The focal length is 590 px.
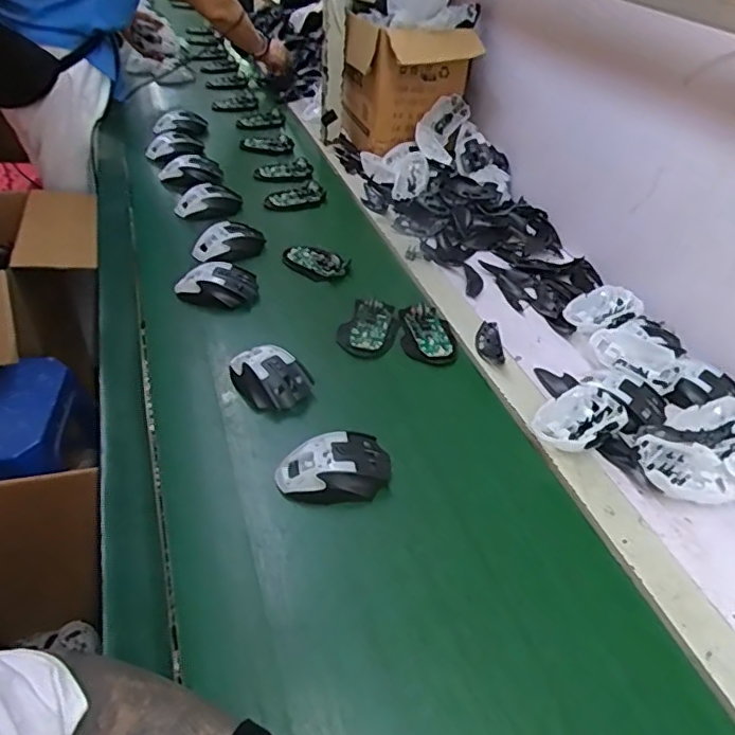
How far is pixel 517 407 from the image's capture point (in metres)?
0.73

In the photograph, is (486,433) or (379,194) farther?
(379,194)

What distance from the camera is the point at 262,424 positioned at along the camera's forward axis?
0.69 metres

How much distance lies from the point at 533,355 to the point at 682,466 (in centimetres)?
23.3

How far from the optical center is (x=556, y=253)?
101.4 cm

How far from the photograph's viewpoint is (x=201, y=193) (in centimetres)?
104.3

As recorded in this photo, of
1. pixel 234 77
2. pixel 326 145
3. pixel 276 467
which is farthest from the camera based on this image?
pixel 234 77

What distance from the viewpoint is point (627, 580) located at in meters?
0.56

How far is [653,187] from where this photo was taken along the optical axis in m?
0.84

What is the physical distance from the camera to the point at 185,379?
74.2 centimetres

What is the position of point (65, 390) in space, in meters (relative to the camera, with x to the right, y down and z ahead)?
(-0.604, 0.046, 1.188)

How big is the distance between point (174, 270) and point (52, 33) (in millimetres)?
750

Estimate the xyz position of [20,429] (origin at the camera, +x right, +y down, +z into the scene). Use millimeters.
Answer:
(-633, 113, 1084)

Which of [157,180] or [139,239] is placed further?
[157,180]

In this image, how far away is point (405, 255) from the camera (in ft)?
3.24

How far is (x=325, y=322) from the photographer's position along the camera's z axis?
819mm

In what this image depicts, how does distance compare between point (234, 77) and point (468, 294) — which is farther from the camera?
point (234, 77)

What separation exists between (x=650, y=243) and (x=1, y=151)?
5.436ft

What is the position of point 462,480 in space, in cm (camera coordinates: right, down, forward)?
(10.2, 12.1, 63.8)

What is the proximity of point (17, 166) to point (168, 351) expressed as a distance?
1215 millimetres

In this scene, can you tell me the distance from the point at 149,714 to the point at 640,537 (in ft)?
1.52

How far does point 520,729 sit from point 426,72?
3.551 feet

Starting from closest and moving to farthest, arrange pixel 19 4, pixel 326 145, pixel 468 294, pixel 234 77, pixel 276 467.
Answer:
pixel 276 467
pixel 468 294
pixel 19 4
pixel 326 145
pixel 234 77
